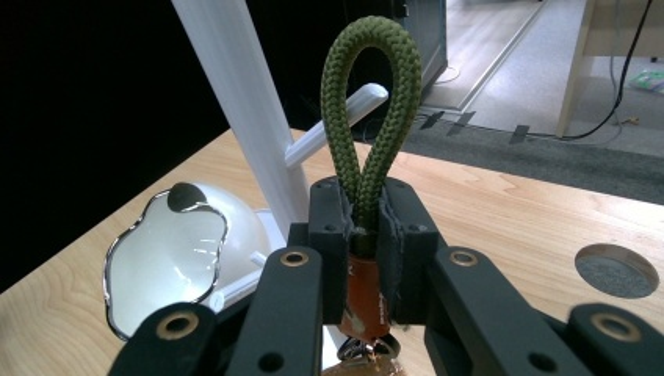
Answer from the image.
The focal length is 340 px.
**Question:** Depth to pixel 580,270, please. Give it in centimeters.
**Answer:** roughly 26.9 cm

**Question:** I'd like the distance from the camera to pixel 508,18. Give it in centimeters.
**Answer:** roughly 239.3 cm

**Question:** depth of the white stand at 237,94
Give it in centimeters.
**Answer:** roughly 11.1 cm

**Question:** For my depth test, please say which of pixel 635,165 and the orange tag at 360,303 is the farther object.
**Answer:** pixel 635,165

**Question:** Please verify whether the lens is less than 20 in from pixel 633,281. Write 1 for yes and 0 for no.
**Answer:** 1

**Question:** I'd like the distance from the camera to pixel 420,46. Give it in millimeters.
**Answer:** roughly 1622 mm

